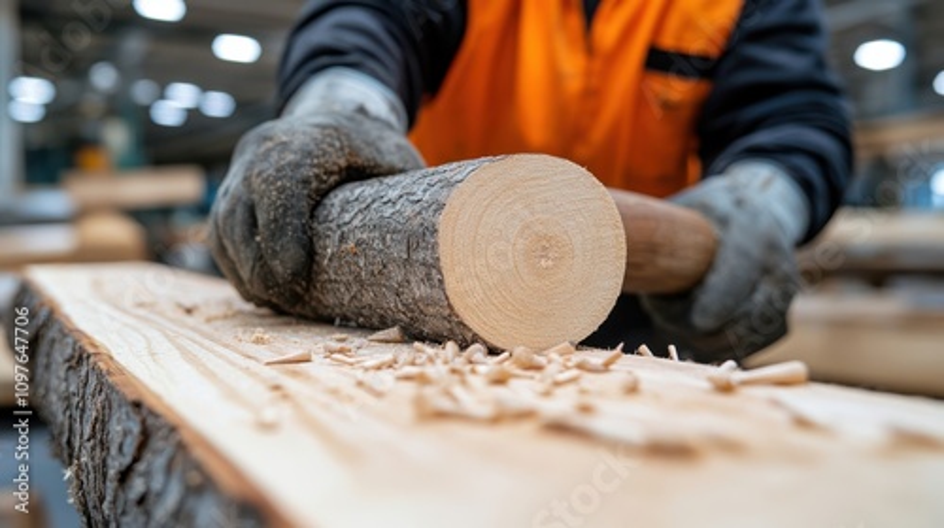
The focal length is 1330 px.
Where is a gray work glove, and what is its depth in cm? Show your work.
Position in the image: (301, 180)
Endpoints: (231, 281), (374, 80)
Size in pixels = √((374 − 231)² + (281 − 80)²) = 247 px
True size ≈ 15.3 cm
Distance from the camera = focal length × true size ÷ size in pixels = 1330 × 15.3 ÷ 247 = 82.4 cm
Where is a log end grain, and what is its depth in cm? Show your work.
Position in the image: (531, 251)
Endpoints: (510, 157), (552, 344)
Size in pixels = √((552 − 510)² + (344 − 157)²) = 192 px
True size ≈ 10.2 cm
Distance from the camera = focal length × true size ÷ size in pixels = 1330 × 10.2 ÷ 192 = 70.7 cm
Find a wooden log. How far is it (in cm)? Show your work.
Position in the image: (472, 253)
Endpoints: (318, 257), (623, 249)
Size in pixels = √((623 − 318)² + (257 − 249)²) = 305 px
True size ≈ 16.4 cm
Distance from the camera = focal length × true size ÷ size in pixels = 1330 × 16.4 ÷ 305 = 71.5 cm
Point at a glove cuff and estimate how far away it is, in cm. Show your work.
Position in the image: (348, 97)
Endpoints: (297, 91), (403, 104)
Size in pixels = √((403 − 297)² + (104 − 91)²) = 107 px
True size ≈ 7.4 cm
Distance from the camera = focal length × true size ÷ size in pixels = 1330 × 7.4 ÷ 107 = 92.0 cm
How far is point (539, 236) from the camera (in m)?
0.706
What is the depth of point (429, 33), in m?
1.091
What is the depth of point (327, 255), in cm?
80.3
